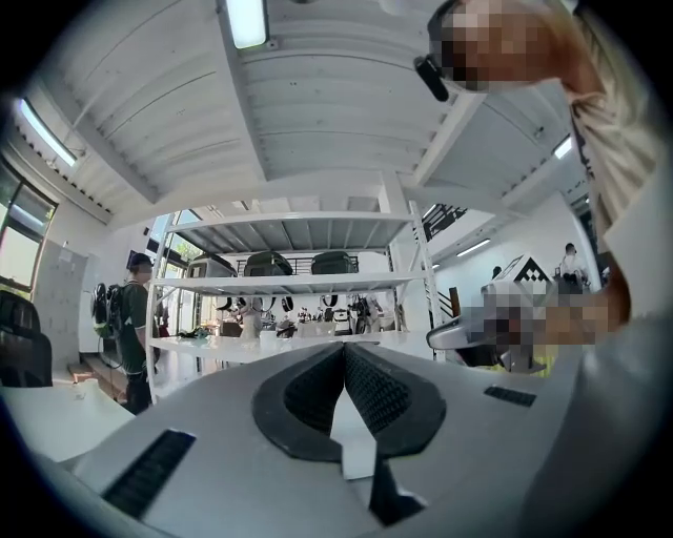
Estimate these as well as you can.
<question>I wonder if the surface at (239, 355) is further away from the camera than the surface at (192, 299). Answer yes or no.</question>
<answer>No</answer>
<question>Is the surface at (319, 239) set back farther from the camera than the surface at (446, 169)? Answer yes or no.</question>
<answer>No</answer>
<question>How far is the surface at (399, 241) from where the picture was taken? (Unit: feet) Leave out the unit.</question>
<answer>4.9</answer>
<question>Depth of the surface at (467, 220) from the viewer? (Unit: feet) Leave out the unit.</question>
<answer>10.7</answer>
<question>Distance between the surface at (446, 169) and the surface at (399, 241) please
(Unit: feet) Leave out the unit.</question>
<answer>4.5</answer>
<question>Say whether the surface at (248, 204) is located less than 10 feet from the camera that shot this. Answer yes or no.</question>
<answer>No</answer>
<question>Kindly provide the distance between the surface at (239, 355) and the surface at (192, 299). (Unit: feet) Leave out the unit.</question>
<answer>19.9</answer>
<question>How far is it from the surface at (248, 204) over to the surface at (319, 239)? (Unit: feet) Leave out the unit.</question>
<answer>17.7</answer>
